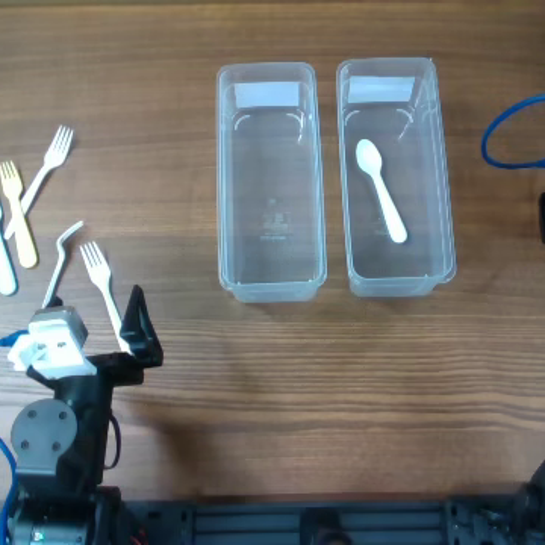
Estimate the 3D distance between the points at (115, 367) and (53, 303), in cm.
12.6
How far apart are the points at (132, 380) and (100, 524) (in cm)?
15.0
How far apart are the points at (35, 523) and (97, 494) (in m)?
0.057
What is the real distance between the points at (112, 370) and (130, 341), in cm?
3.4
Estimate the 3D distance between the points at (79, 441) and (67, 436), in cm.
1.9
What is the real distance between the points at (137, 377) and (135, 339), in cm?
4.5
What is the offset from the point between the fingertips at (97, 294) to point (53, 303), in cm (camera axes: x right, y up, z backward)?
-4.8, -1.0, 0.3
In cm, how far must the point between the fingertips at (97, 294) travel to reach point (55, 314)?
5.3
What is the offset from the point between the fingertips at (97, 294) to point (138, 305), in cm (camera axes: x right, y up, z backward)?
5.3, -1.0, 3.3
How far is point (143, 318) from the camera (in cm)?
75.0
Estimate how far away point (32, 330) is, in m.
0.728
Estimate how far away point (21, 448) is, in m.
0.583
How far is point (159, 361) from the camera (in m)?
0.735
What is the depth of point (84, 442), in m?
0.617
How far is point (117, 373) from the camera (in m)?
0.709
